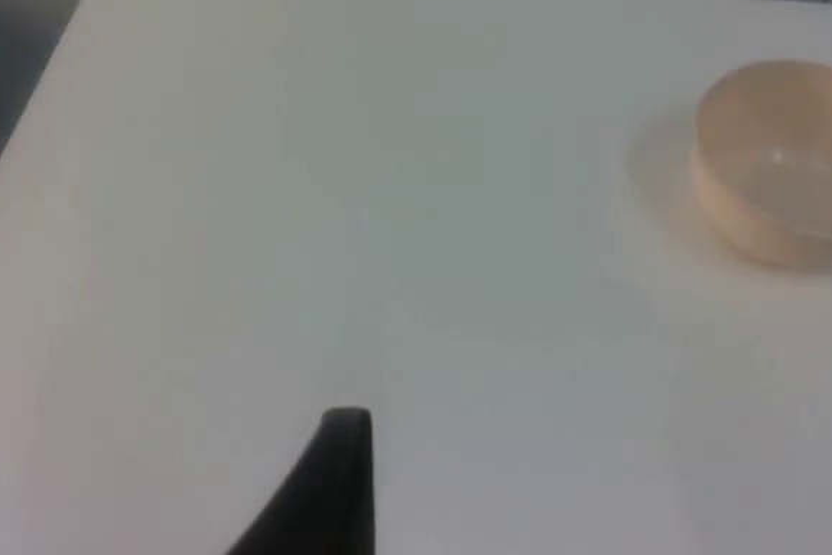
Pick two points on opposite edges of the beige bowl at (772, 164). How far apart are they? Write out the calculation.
True size ≈ 13.2 cm
Edges: (772, 61), (772, 263)
Size in the image = 263 - 61 = 202 px
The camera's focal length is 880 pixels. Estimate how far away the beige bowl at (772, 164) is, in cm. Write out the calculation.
Distance from the camera = focal length * true size / size in the image = 880 * 13.2 / 202 = 57.5 cm
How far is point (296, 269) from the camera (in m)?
0.55
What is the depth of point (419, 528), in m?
0.45
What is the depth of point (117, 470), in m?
0.47
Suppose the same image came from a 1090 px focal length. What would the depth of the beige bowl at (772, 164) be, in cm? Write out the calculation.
Distance from the camera = focal length * true size / size in the image = 1090 * 13.2 / 202 = 71.2 cm
